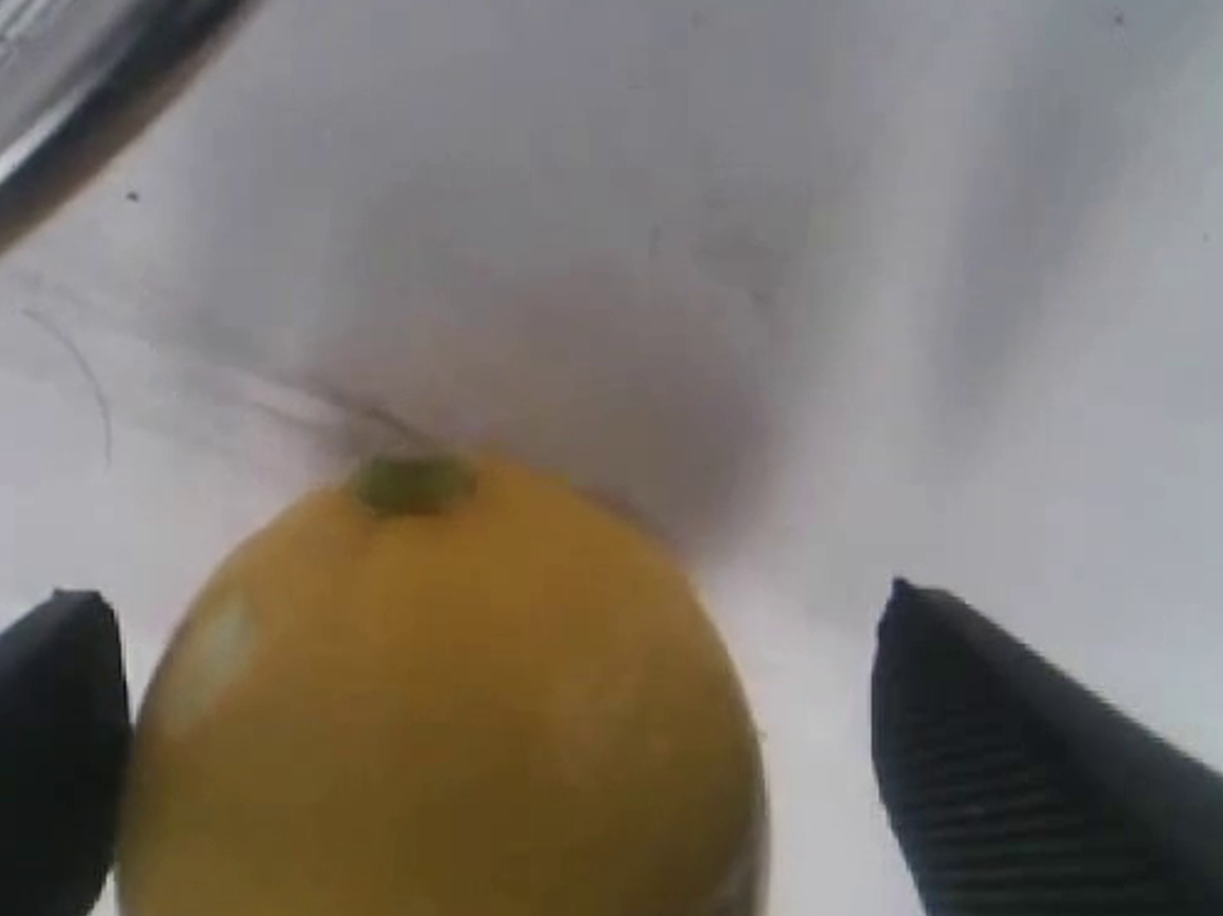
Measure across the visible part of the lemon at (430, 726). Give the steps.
Actual size ≈ 5.3 cm
Edges: (137, 726), (753, 726)
Size in the image = 753 - 137 = 616 px
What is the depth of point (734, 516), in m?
0.137
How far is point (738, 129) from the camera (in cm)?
12.9
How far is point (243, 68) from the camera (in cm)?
13.0
